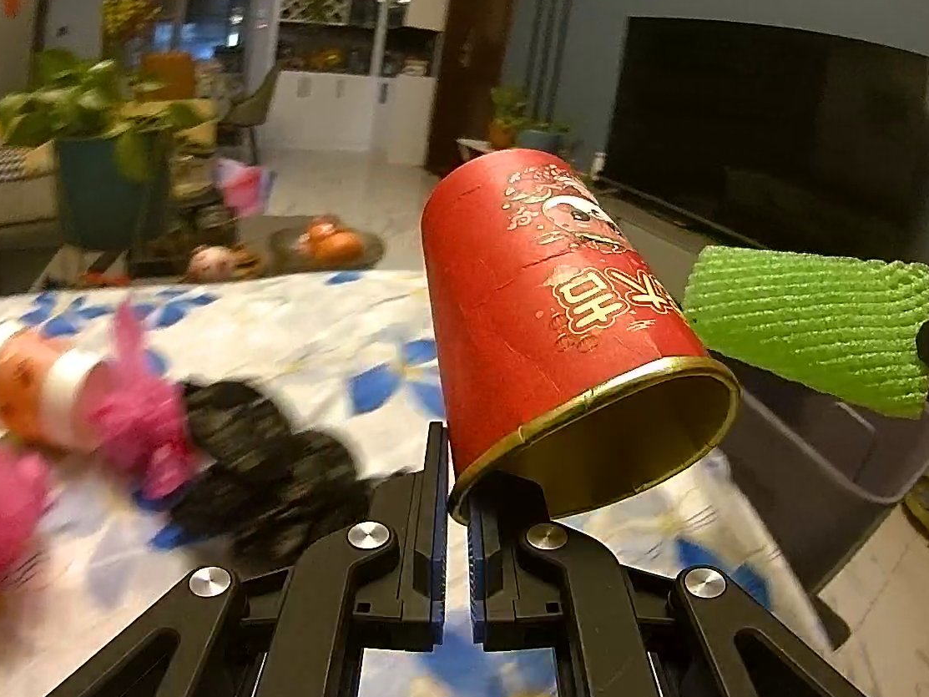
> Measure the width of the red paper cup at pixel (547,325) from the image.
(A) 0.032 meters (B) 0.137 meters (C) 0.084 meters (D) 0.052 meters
D
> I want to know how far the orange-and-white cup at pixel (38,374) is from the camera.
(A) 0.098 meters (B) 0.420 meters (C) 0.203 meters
C
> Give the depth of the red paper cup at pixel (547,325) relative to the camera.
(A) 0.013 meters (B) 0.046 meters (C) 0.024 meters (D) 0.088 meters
D
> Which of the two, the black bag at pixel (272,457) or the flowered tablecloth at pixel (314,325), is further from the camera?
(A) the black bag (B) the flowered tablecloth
B
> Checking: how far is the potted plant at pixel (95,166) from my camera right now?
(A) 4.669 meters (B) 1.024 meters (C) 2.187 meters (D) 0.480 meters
D
